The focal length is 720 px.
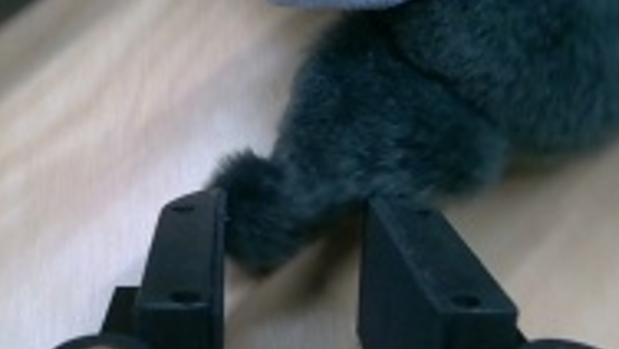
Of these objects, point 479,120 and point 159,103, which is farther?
point 159,103

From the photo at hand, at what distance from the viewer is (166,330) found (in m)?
0.07

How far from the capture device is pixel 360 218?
0.11 metres

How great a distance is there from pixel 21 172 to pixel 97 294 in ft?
0.09

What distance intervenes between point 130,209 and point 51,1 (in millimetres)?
53

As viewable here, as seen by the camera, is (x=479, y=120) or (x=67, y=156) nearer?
(x=479, y=120)

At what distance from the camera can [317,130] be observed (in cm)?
10.2

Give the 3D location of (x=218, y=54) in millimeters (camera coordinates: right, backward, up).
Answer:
(-18, -140, 23)

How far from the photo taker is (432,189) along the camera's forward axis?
10.2 centimetres

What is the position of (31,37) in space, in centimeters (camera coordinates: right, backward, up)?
(-5.6, -14.0, 2.8)

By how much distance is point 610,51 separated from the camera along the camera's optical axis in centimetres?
9.6

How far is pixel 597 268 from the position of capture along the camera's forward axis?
0.12m

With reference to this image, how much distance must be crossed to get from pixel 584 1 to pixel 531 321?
5.0 cm

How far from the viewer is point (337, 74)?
0.337ft

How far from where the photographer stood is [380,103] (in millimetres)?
100

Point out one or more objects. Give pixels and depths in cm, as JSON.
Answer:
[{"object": "plush toy", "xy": [518, 47], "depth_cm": 9.4}]
